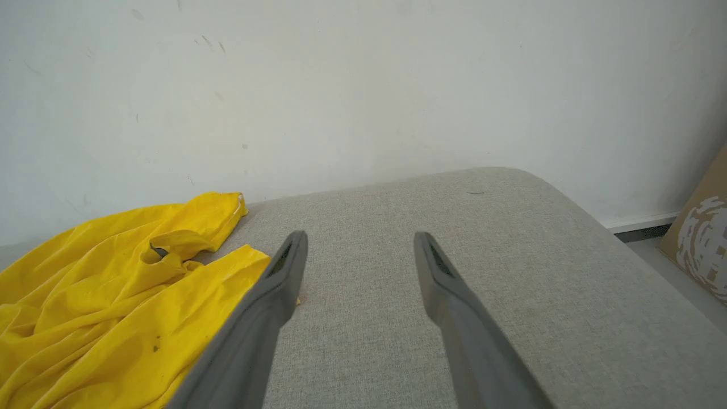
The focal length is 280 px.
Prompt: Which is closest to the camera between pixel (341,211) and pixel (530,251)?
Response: Pixel (530,251).

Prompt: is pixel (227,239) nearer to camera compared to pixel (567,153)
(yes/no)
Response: Yes.

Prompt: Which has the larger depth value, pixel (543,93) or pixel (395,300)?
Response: Pixel (543,93).

